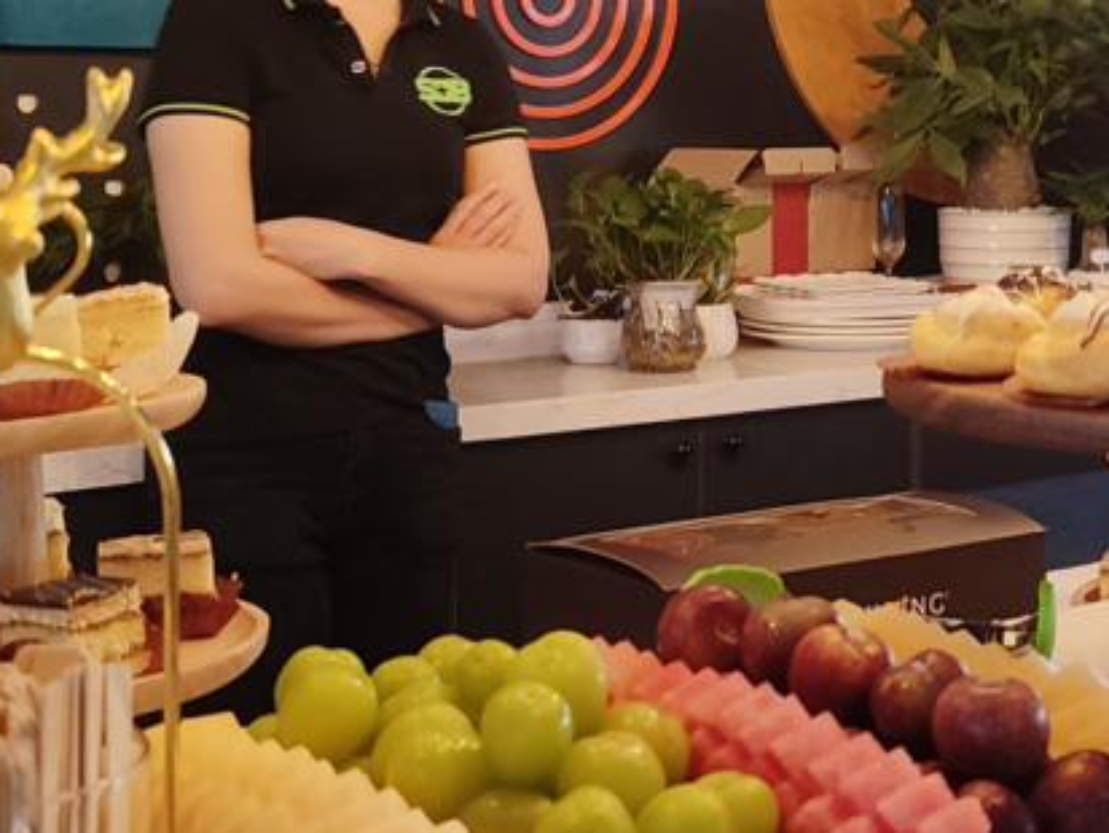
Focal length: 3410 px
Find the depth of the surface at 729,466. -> 2.86 m.
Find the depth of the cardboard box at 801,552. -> 2.14 m.
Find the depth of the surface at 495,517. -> 2.70 m.
